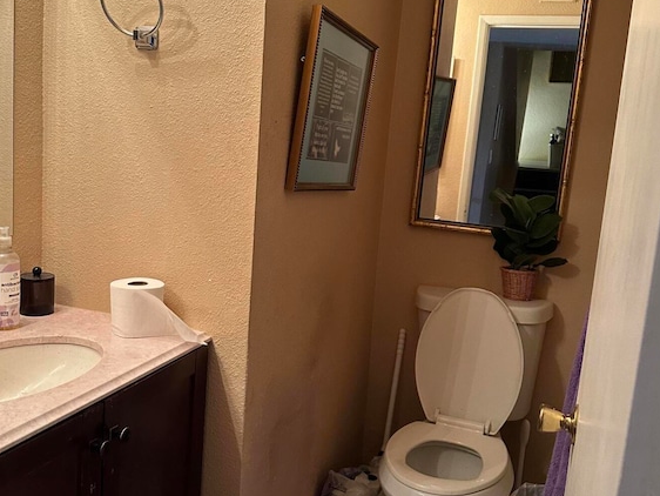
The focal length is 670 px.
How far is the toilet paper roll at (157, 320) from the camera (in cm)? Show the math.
Opposite edges: (112, 329), (207, 338)
Physical size ~ 22.3 cm
Size in the image = sqrt((207 - 112)**2 + (338 - 329)**2) = 95 px
Distance from the camera = focal length * physical size / size in the image = 670 * 22.3 / 95 = 157.3 cm
